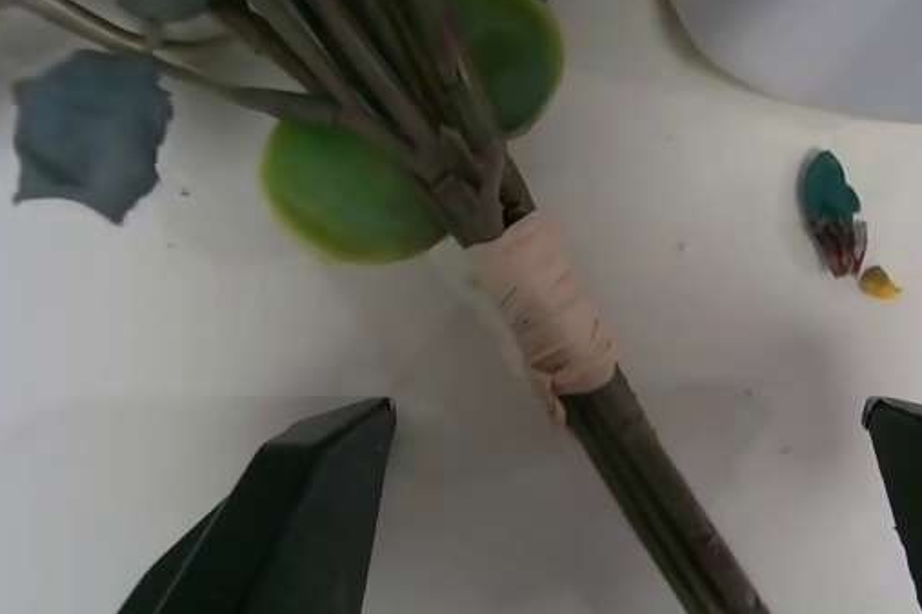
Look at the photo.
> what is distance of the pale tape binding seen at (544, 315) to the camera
10.1 cm
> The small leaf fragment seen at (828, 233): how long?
2.4 cm
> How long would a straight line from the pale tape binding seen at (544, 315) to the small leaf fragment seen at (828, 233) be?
6.1 cm
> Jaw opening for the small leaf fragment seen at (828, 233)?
1.1 cm
